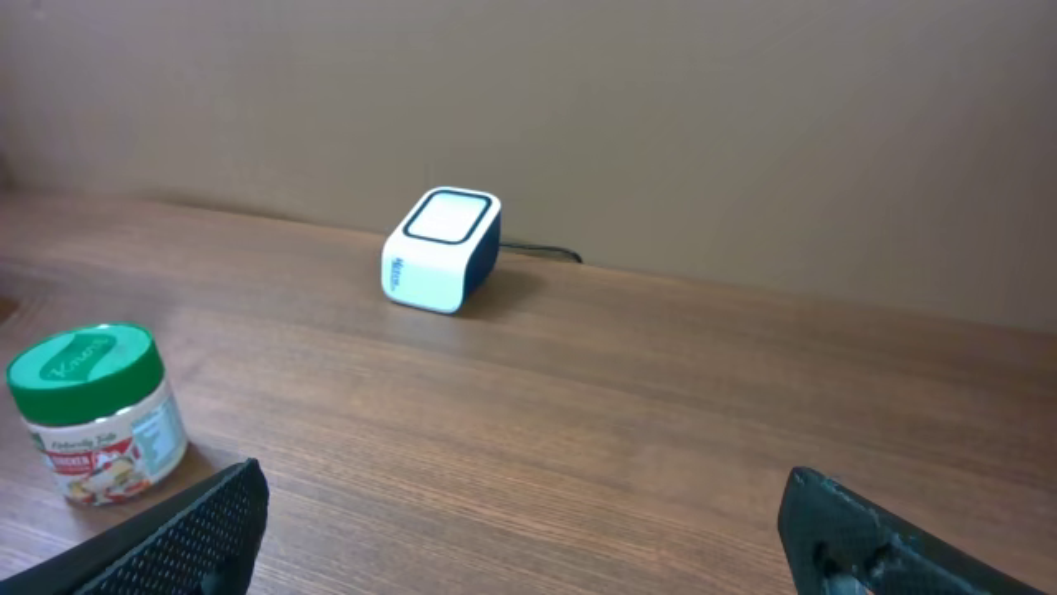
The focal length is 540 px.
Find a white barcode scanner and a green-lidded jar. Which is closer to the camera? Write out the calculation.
White barcode scanner: pixel (441, 247), depth ≈ 50.1 cm
Green-lidded jar: pixel (86, 379), depth ≈ 27.0 cm
Depths: 27.0 < 50.1
Answer: green-lidded jar
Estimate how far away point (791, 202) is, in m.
0.542
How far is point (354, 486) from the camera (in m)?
0.321
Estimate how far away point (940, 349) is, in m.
0.492
